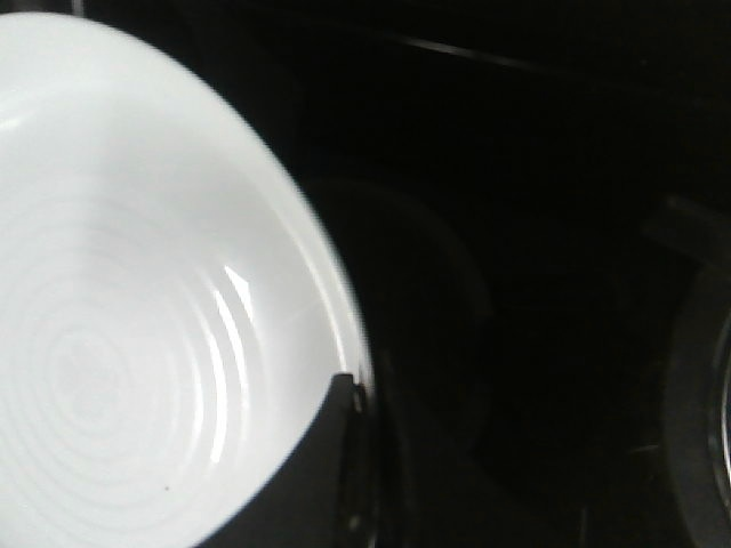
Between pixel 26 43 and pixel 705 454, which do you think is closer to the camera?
pixel 26 43

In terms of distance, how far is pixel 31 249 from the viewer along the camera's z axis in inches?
5.66

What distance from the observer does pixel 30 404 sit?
5.79 inches

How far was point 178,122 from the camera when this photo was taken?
13.2cm

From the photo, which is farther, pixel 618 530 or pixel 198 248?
pixel 618 530

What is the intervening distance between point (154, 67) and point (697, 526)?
0.611 ft

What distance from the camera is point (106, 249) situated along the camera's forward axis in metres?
0.14

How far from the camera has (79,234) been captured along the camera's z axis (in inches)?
5.54

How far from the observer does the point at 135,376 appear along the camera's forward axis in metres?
0.14

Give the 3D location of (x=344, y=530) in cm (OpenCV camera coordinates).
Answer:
(-0.2, 3.1, 6.5)

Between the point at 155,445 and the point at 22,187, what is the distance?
2.87 inches

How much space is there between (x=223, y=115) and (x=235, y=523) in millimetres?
91

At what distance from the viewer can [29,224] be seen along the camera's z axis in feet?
0.47

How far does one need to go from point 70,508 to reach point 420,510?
0.12 meters

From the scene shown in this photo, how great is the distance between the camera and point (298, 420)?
12.8 centimetres

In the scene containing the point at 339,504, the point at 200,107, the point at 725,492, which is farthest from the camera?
the point at 725,492

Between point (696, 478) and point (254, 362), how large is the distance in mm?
126

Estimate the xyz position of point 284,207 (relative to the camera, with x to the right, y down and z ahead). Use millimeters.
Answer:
(-18, -12, 128)

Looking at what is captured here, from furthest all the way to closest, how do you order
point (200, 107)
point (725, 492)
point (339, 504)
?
1. point (725, 492)
2. point (200, 107)
3. point (339, 504)

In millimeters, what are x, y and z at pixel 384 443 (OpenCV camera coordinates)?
(4, 30, 94)

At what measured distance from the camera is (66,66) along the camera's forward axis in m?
0.13
